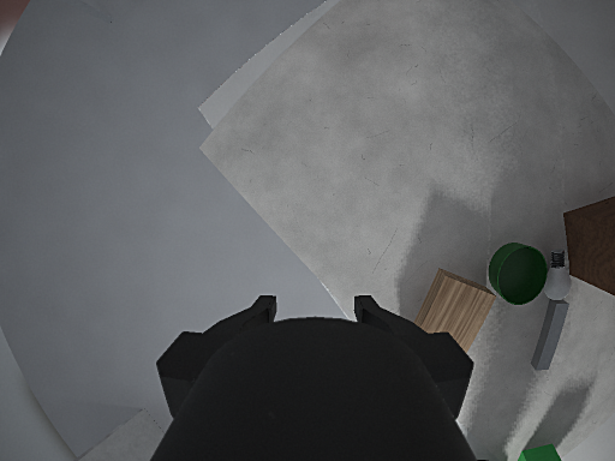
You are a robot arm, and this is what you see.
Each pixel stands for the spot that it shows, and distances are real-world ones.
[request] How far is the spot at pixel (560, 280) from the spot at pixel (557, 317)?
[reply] 4.2 cm
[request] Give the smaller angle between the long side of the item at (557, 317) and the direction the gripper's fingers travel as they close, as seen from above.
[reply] 86°
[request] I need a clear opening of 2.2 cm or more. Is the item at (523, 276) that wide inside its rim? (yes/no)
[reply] yes
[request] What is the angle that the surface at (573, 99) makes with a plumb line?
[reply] 90°
